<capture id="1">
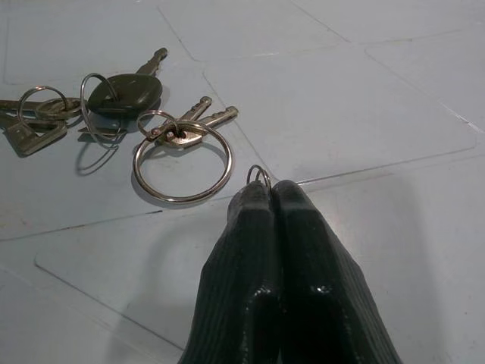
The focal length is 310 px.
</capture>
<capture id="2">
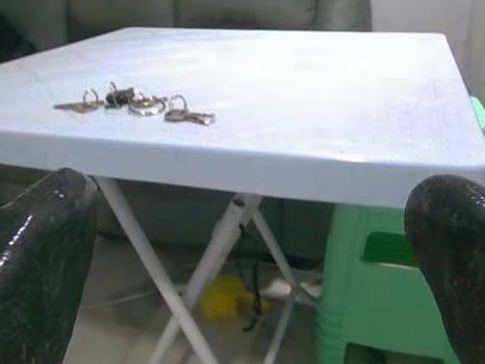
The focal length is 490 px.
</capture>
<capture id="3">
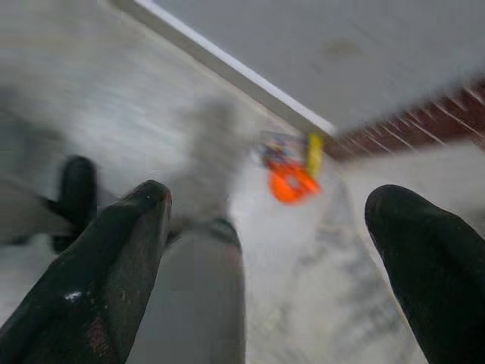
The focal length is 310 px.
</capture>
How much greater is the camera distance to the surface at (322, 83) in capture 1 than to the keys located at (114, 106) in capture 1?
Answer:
0.035 m
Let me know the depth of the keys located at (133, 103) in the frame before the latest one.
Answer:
0.554 m
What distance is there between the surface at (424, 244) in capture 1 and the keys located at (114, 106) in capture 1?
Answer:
0.137 m
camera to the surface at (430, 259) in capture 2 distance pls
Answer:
0.095 m
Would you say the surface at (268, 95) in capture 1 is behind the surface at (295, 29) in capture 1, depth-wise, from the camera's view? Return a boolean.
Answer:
false
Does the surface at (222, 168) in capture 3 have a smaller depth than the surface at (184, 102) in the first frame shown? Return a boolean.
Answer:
false
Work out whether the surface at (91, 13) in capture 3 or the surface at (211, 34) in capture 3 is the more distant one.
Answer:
the surface at (91, 13) in capture 3
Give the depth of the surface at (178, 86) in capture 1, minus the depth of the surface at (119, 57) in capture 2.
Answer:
-0.674 m
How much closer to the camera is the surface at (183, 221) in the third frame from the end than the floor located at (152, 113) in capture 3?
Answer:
0.499 m
